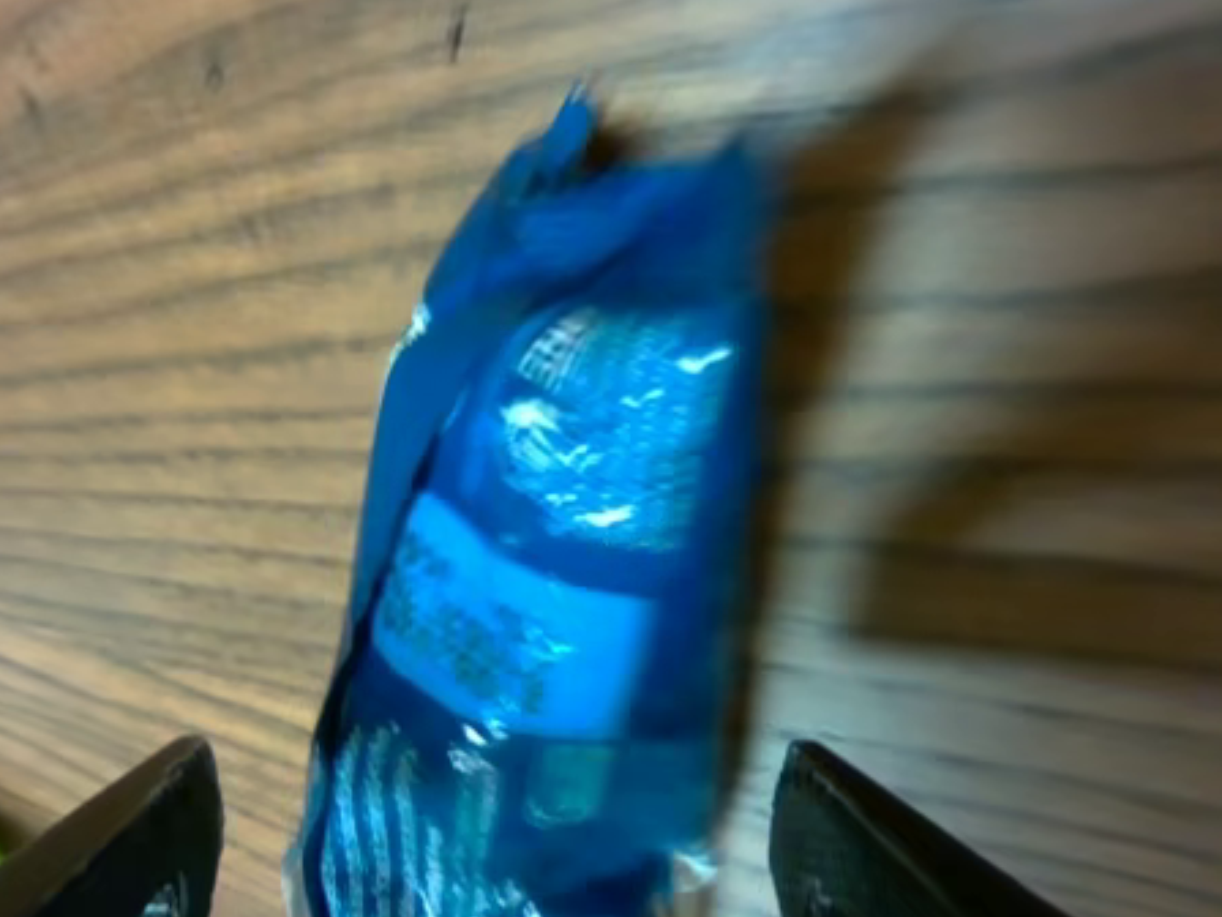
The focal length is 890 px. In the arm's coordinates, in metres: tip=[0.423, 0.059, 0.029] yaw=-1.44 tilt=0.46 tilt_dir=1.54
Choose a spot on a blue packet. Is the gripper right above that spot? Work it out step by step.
Blue packet: at (555, 577)
Where the gripper would land: (498, 773)
Error right in the image ≈ 0.005 m
Error up in the image ≈ 0.024 m
Image right, in the arm's axes = (cos(yaw), sin(yaw)) = (cos(-1.44), sin(-1.44)) = (0.130, -0.991)
Image up, in the arm's axes = (-sin(yaw), cos(yaw)) = (0.991, 0.130)
Move = error right × image right + error up × image up = 0.005 × (0.130, -0.991) + 0.024 × (0.991, 0.130) = (0.024, -0.002) m
Target = tip + move = (0.423, 0.059) + (0.024, -0.002) = (0.447, 0.057) m
Distance to move = √(0.024² + (-0.002)²) = 0.024 m
Lined up (within 0.02 m)? 0.024 ≥ 0.02, so no
